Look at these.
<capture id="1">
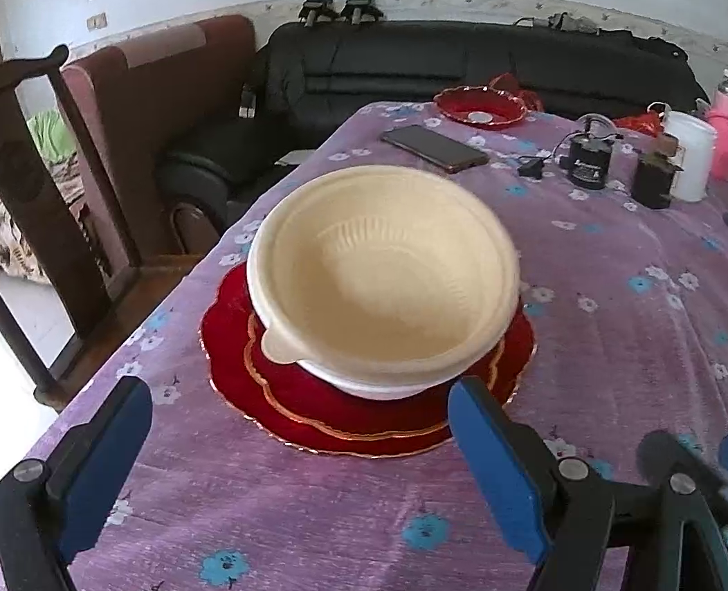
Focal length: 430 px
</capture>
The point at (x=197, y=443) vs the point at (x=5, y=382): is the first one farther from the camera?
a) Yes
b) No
b
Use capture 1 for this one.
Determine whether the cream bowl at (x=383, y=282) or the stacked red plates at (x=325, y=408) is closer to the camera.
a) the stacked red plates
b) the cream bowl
a
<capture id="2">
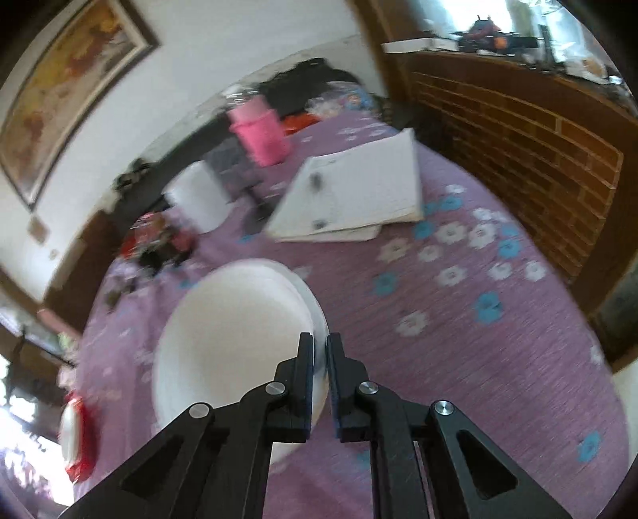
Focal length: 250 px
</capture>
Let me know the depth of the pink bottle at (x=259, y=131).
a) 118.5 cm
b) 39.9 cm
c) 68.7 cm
b
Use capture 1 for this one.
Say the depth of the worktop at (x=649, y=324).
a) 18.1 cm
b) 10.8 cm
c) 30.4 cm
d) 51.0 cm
c
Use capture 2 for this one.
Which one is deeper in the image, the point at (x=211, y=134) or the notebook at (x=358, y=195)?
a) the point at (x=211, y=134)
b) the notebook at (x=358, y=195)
a
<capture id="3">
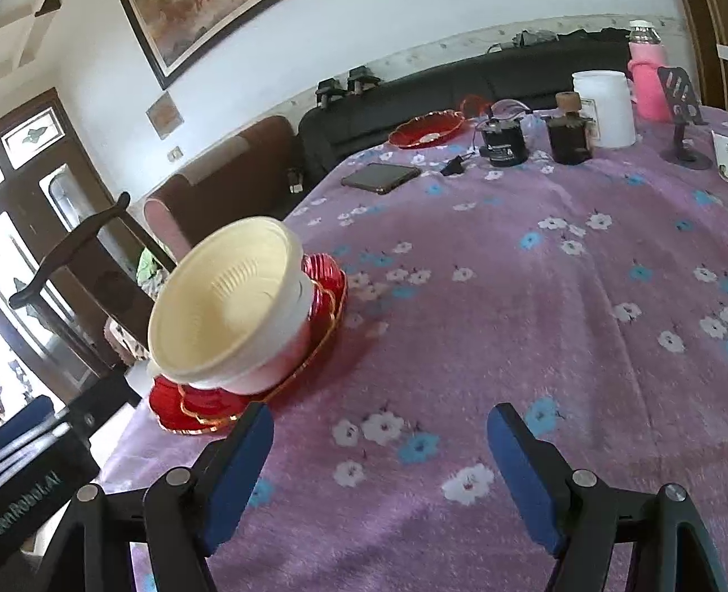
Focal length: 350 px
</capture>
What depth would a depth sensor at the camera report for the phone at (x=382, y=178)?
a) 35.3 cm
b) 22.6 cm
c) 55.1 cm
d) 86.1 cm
c
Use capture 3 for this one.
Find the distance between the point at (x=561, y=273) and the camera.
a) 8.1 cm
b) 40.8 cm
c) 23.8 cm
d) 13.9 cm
c
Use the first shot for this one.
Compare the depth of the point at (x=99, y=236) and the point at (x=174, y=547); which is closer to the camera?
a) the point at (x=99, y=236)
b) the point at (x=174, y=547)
b
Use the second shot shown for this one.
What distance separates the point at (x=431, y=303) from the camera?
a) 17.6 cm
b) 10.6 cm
a
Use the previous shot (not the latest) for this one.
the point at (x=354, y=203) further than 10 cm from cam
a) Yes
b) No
a
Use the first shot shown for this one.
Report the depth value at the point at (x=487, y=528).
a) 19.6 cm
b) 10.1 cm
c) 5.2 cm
a
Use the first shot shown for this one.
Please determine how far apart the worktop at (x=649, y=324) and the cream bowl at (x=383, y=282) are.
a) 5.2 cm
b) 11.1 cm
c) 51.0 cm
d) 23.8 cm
d
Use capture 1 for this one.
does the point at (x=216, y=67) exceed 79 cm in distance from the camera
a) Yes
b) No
a
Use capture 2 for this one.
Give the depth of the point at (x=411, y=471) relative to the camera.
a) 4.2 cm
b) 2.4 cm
a
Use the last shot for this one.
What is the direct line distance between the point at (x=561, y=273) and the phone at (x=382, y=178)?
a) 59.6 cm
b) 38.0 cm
b
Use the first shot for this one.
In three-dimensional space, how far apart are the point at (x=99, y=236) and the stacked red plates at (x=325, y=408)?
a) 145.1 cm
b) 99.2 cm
a
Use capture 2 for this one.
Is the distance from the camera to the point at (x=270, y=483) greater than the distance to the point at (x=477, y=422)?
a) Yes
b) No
a
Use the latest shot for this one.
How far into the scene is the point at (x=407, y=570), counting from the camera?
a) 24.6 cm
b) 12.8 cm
b
